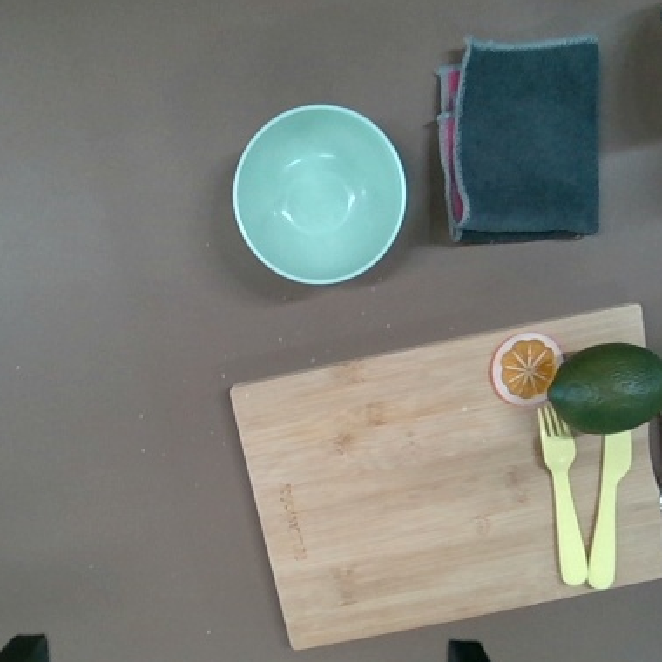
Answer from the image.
- measured fingertip distance to the avocado at x=612, y=387: 0.40 m.
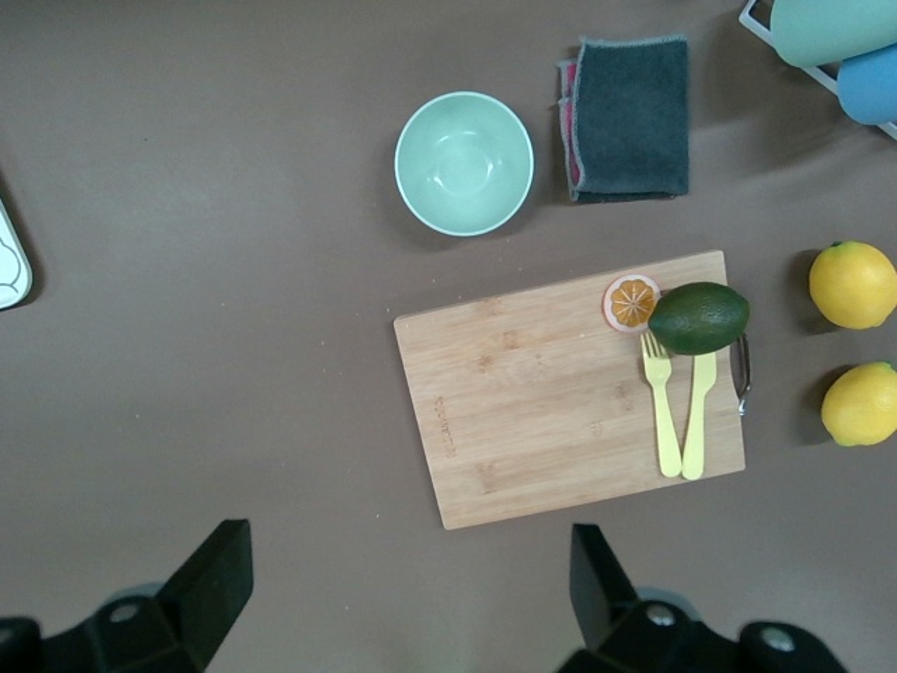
- measured fingertip distance to the cutting board at x=568, y=386: 0.41 m.
